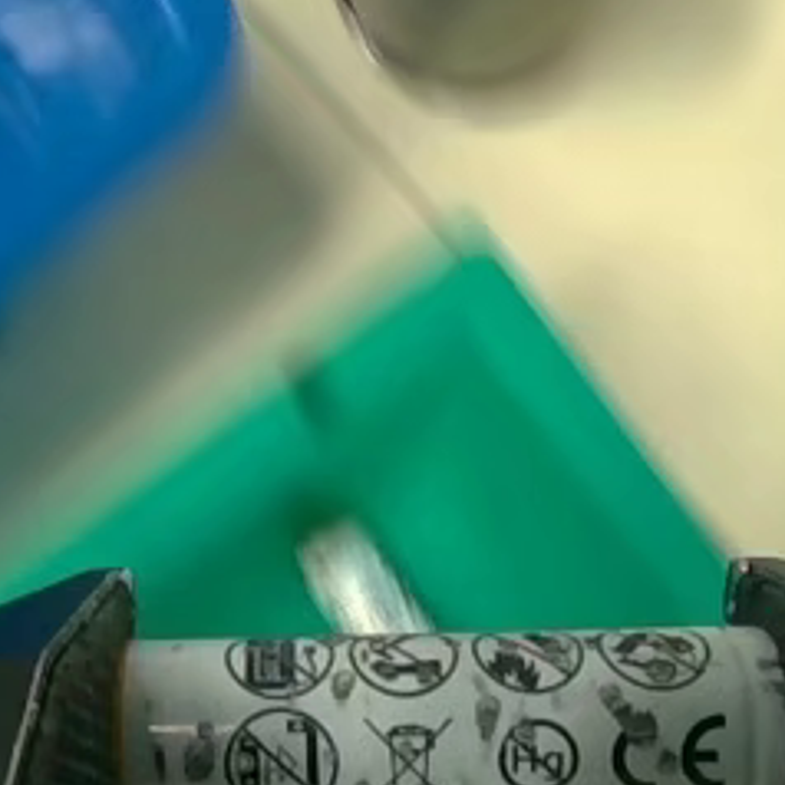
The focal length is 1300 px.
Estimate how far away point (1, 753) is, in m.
0.071
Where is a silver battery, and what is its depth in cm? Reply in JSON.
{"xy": [450, 720], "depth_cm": 9.3}
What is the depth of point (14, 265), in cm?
18.6
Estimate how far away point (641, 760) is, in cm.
9.2
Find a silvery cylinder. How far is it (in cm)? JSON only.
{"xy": [351, 578], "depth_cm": 21.9}
